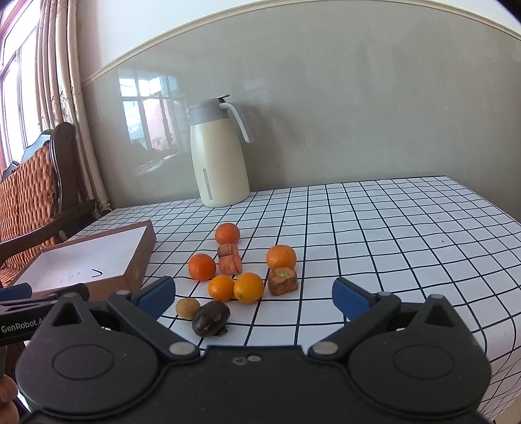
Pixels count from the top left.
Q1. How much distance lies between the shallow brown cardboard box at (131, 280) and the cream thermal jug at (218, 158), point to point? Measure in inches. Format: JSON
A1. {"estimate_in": 14.4}

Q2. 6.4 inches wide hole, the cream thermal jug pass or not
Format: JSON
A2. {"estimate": true}

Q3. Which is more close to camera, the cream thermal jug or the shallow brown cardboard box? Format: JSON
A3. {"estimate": "shallow brown cardboard box"}

